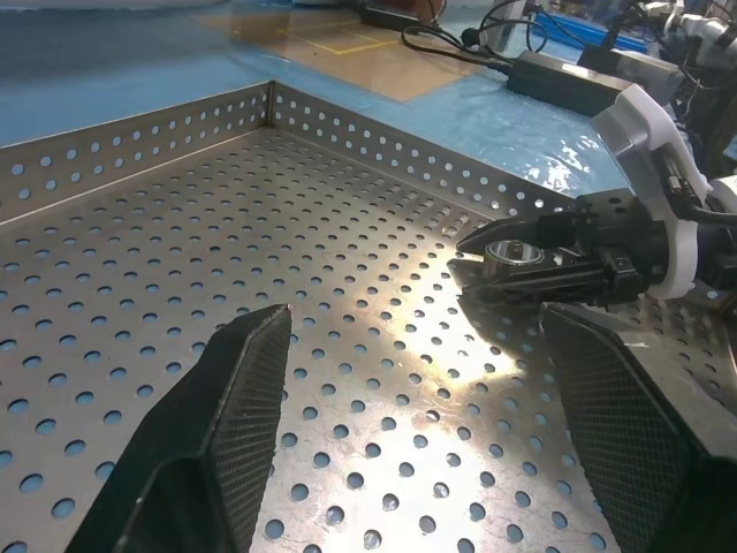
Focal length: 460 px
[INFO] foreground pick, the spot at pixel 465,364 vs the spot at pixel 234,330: The spot at pixel 234,330
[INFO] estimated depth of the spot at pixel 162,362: 18.7cm
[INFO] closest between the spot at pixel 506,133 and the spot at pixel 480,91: The spot at pixel 506,133
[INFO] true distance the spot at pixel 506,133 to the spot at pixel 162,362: 46.2cm
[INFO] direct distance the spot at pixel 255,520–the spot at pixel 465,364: 16.2cm
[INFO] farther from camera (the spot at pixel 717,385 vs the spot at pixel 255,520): The spot at pixel 717,385
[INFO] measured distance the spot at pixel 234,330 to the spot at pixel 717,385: 27.1cm
